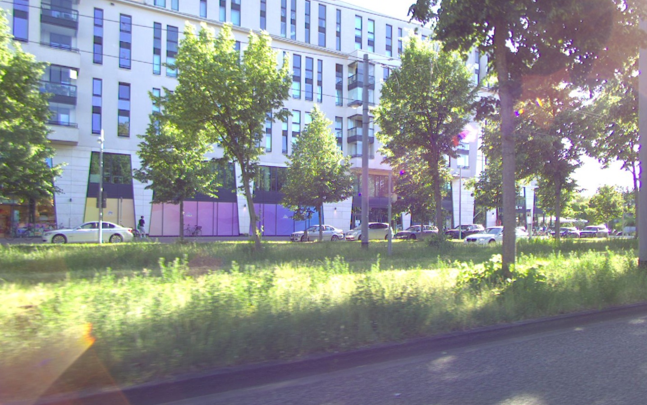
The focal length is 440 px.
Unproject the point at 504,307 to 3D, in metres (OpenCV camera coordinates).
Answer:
(2.58, 1.44, 6.36)

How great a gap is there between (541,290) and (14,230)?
38.2 metres

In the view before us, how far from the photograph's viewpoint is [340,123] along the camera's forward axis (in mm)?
49963

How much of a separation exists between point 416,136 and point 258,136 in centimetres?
889

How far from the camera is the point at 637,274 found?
8.99 m

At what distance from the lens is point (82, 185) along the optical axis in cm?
3620

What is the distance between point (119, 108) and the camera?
3803 centimetres

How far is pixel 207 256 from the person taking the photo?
14.1 meters

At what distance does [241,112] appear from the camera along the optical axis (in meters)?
15.8

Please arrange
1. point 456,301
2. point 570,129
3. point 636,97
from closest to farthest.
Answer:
point 456,301
point 636,97
point 570,129

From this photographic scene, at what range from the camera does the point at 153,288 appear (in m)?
6.02

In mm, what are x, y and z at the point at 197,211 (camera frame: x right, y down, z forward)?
(-11833, 872, 41273)

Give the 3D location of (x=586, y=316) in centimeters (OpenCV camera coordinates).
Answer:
(395, 165, 674)

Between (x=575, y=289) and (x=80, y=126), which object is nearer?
(x=575, y=289)

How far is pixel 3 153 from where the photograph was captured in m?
20.8

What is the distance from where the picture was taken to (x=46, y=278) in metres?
9.85

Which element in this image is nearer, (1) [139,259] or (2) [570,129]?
(1) [139,259]

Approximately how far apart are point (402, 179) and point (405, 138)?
14.9 metres

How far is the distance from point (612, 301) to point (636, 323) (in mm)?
871

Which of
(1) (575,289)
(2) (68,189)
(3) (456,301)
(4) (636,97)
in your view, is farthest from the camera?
(2) (68,189)

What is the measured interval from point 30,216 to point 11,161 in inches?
602

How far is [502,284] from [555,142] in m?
23.2
